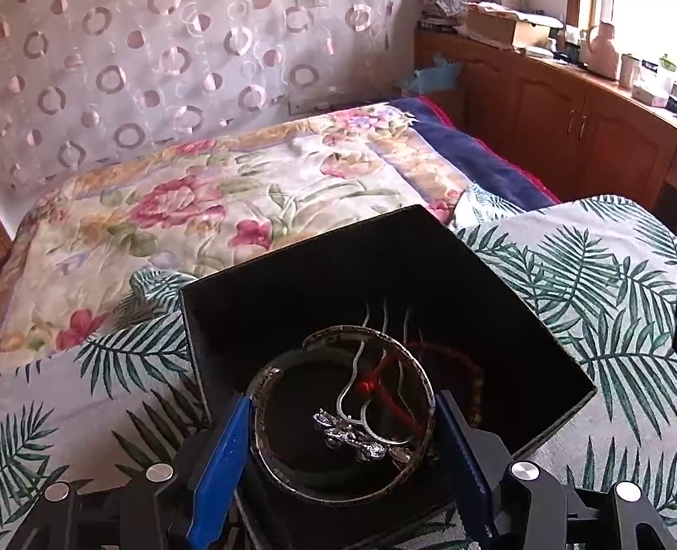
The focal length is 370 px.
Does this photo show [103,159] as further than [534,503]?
Yes

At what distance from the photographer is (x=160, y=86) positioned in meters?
1.494

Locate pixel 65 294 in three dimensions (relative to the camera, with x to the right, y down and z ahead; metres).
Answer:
(-0.577, 0.029, 0.635)

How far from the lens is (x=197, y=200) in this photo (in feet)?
2.890

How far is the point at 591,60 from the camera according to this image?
1.078 meters

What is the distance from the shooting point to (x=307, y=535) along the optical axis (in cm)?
12.8

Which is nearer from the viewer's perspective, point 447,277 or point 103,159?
point 447,277

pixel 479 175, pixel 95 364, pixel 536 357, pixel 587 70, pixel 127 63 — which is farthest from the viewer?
pixel 127 63

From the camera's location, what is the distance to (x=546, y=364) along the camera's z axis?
129 millimetres

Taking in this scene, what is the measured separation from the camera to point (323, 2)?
150.1 cm

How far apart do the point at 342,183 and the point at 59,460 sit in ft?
2.694

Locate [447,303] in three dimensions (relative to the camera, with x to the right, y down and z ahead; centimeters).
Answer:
(5.5, 1.4, 18.2)

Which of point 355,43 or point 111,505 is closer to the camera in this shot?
point 111,505

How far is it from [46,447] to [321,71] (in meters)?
1.976

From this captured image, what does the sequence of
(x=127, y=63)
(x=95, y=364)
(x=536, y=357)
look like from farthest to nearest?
(x=127, y=63)
(x=95, y=364)
(x=536, y=357)

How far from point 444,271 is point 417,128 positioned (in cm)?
106.7

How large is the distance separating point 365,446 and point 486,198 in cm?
78.6

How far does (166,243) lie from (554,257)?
73.5 cm

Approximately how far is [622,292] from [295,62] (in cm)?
188.5

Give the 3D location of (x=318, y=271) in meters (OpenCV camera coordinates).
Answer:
(-0.009, -0.002, 0.180)

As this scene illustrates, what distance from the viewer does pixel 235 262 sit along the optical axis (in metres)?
0.683

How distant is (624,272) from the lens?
22.6 centimetres

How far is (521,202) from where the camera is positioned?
79.1cm
